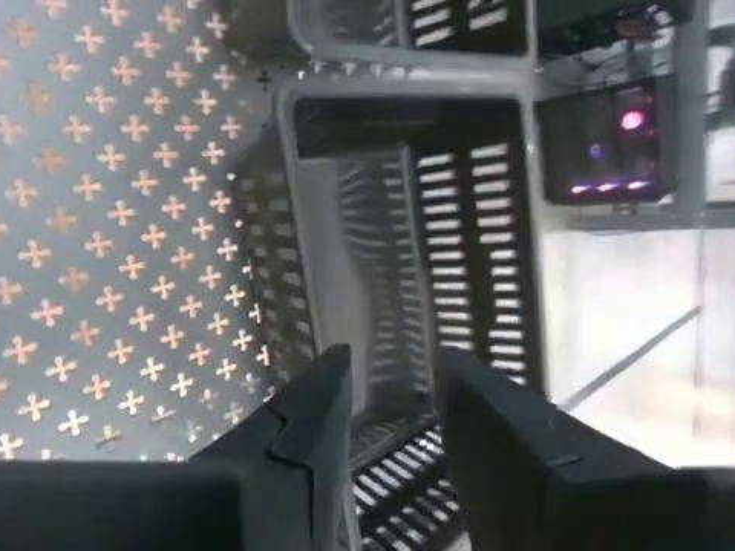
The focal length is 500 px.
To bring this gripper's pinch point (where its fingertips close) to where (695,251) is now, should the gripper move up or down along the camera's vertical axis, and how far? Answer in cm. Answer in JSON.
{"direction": "up", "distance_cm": 16.9}

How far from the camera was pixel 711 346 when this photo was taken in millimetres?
3401

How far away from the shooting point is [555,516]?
56 millimetres

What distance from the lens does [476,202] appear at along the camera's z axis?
202mm

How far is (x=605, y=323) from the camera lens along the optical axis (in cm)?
261.1

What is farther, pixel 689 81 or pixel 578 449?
pixel 689 81

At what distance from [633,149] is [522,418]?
2.377 metres

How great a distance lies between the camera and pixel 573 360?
2.405 m

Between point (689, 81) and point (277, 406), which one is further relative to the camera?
point (689, 81)

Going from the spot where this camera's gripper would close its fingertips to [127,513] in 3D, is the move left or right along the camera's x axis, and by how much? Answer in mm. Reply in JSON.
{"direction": "left", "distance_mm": 26}

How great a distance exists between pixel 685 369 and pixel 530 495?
3.949m

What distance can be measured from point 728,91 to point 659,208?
1.826 feet

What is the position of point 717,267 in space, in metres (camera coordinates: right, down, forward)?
(2.202, -0.052, 3.147)

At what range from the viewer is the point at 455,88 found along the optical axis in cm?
16.0

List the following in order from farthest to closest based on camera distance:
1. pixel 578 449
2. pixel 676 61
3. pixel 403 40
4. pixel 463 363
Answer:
pixel 676 61
pixel 403 40
pixel 463 363
pixel 578 449

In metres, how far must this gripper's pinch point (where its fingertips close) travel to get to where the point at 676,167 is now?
2.514

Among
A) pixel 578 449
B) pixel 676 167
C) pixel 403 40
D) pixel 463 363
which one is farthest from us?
pixel 676 167

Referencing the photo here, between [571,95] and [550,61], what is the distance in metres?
0.183

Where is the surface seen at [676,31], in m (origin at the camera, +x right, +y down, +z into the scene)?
(1.215, -0.962, 1.969)

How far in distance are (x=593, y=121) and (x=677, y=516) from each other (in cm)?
241.3

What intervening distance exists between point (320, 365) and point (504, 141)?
134mm

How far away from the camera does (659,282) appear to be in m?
3.067

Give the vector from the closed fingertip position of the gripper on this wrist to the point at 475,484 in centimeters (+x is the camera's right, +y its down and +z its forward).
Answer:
(1.0, 1.6, -2.7)

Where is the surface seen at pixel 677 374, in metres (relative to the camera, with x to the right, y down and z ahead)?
(2.031, 0.648, 3.268)

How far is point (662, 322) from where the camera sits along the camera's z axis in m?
3.130

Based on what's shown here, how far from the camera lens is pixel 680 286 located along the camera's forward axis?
3284mm

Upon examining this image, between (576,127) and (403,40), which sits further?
(576,127)
